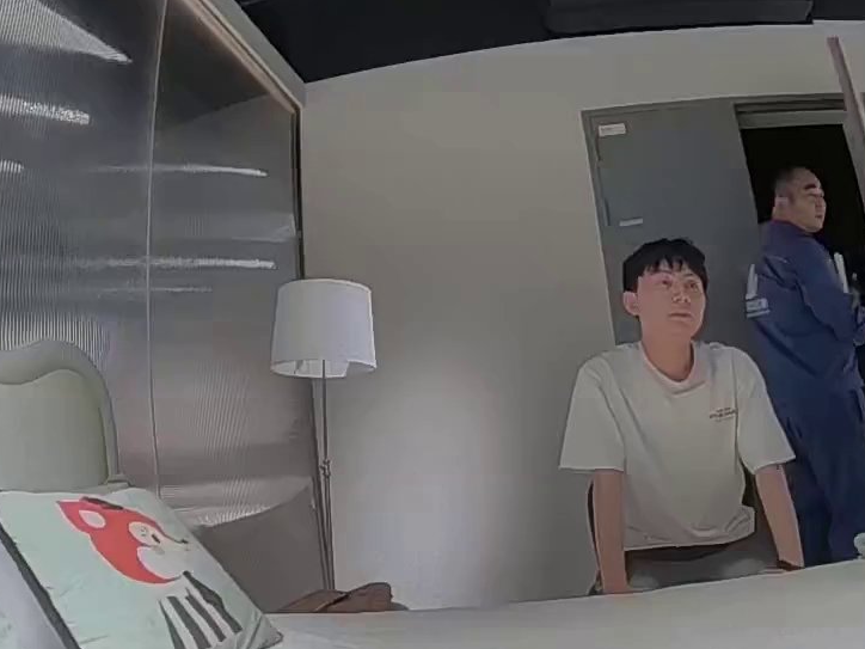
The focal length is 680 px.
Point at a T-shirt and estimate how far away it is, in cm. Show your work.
Position in the image: (681, 439)
Edge pixels: (564, 446), (790, 446)
Apparent size = 790 − 564 = 226 px
Real size ≈ 50.8 cm
Distance from the camera = focal length × real size / apparent size = 680 × 50.8 / 226 = 152.8 cm
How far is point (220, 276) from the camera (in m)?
2.264
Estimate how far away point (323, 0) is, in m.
3.143
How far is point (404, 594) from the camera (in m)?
2.785
